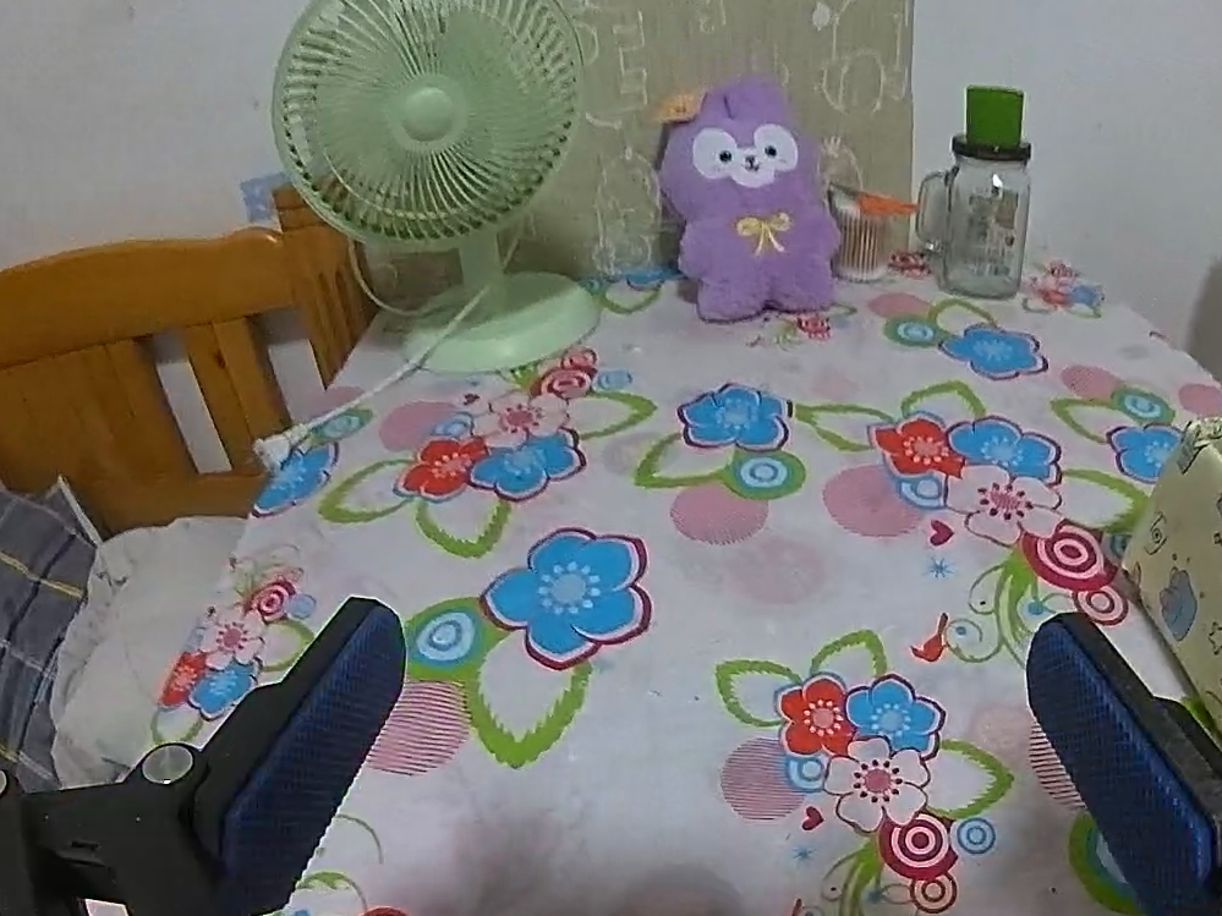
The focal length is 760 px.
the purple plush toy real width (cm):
12.6
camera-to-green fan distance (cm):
42.3
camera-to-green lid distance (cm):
57.6
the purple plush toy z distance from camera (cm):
60.6
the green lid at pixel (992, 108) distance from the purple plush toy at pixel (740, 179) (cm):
22.6
